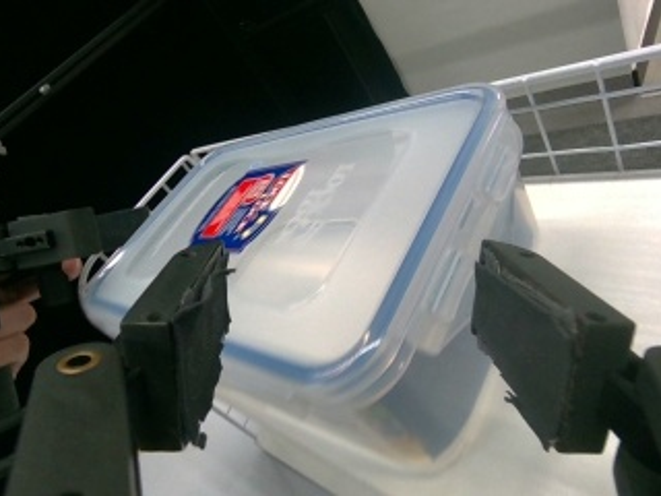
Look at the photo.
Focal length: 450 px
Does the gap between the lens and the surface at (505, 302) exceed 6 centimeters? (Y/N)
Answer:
Y
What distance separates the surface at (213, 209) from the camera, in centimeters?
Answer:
Around 20.6 centimeters.
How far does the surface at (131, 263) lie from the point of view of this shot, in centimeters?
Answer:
Around 21.9 centimeters.
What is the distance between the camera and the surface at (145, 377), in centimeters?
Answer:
It's about 7.0 centimeters away.
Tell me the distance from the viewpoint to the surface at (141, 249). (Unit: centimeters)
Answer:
The depth is 22.7 centimeters.
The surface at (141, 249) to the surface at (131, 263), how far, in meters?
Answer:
roughly 0.011 meters
